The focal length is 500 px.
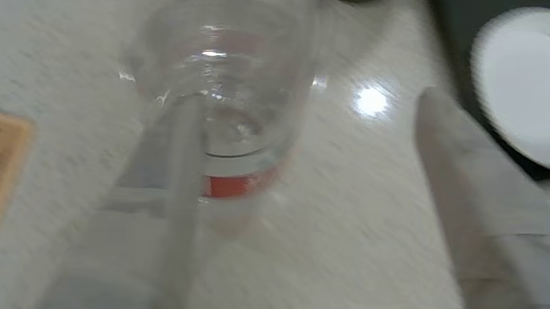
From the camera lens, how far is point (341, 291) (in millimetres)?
270

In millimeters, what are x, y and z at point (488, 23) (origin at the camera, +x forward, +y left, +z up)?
(329, -142, 87)

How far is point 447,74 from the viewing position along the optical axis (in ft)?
1.045

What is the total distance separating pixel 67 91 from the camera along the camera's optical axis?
0.935 ft

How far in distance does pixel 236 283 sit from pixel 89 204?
0.089 metres

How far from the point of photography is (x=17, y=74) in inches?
11.18

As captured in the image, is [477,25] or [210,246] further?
[477,25]

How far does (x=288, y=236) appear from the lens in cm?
27.5

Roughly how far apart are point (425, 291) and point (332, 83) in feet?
0.430

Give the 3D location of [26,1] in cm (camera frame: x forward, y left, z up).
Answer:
(30.0, 15.3, 9.4)

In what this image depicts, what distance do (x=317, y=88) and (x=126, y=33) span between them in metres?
0.122

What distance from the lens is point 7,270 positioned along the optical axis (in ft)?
0.827

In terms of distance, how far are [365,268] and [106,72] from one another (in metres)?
0.186

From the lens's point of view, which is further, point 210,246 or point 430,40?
point 430,40

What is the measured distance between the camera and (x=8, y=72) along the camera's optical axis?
0.931 ft

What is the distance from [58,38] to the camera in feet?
0.967

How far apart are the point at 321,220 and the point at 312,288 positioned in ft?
0.121

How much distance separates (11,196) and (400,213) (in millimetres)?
214

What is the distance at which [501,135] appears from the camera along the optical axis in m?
0.299

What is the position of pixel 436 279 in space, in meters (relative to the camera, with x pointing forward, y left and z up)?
(0.278, -0.089, -0.069)
